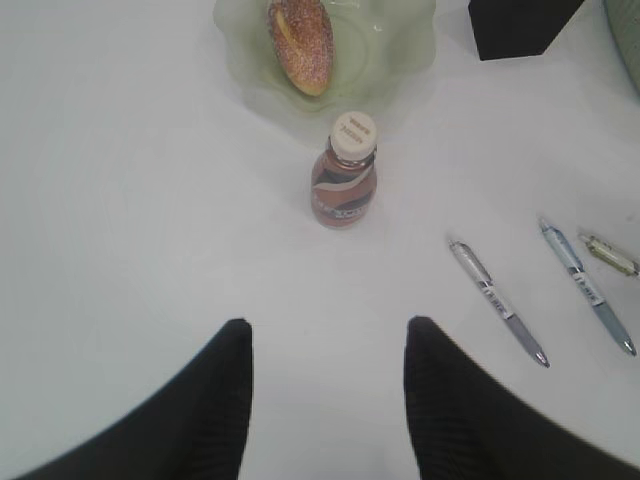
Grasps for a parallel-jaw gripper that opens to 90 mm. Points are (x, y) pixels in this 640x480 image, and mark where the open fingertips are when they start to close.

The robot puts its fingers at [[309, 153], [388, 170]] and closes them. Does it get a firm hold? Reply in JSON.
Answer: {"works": true}

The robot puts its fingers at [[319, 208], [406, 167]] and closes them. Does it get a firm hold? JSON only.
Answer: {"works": false, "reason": "slips"}

